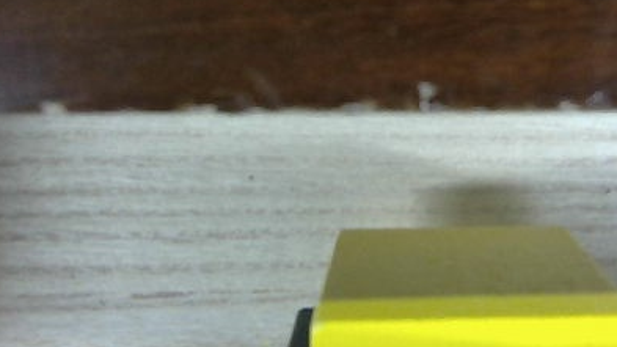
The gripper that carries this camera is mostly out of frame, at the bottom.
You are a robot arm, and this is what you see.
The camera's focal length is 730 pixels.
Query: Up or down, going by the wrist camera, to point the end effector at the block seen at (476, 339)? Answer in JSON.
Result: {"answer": "up"}
